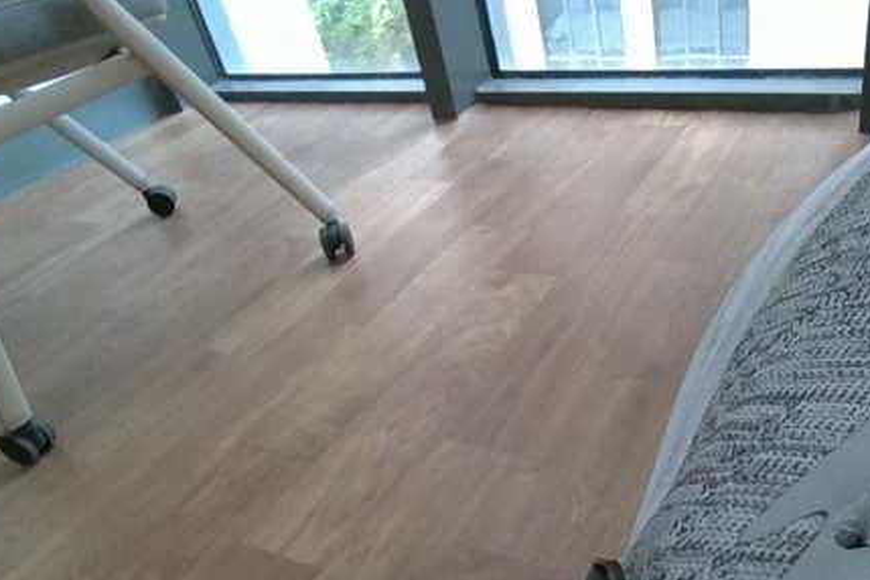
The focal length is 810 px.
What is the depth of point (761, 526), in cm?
8.4
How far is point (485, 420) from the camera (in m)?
0.95
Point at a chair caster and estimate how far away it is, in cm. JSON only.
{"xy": [25, 443], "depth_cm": 98.5}
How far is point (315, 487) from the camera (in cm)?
90.9
